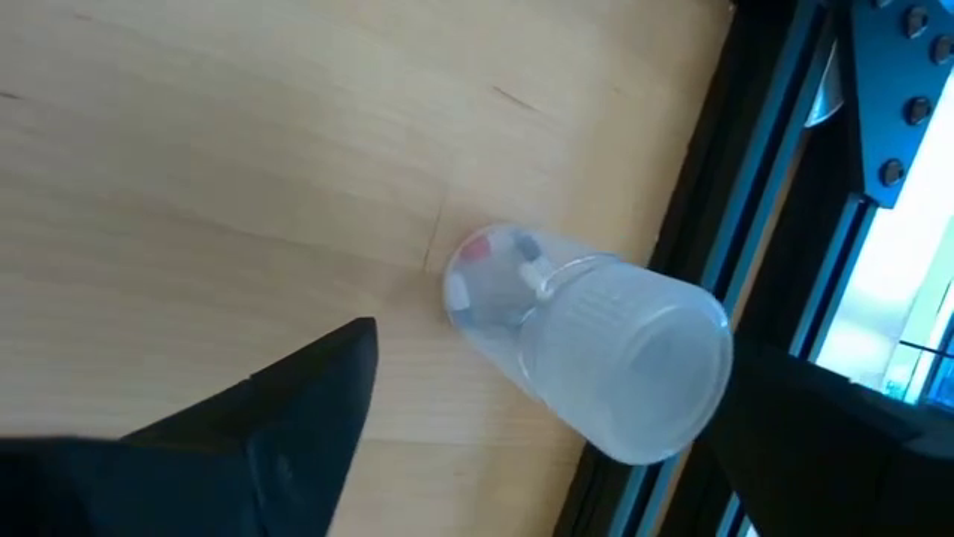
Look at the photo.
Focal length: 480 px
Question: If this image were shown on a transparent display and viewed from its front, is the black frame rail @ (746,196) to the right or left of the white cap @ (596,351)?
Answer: Right

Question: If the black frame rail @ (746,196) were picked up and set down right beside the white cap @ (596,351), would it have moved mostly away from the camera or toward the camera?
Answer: Toward the camera

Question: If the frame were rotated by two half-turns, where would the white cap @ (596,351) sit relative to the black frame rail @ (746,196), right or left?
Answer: Left

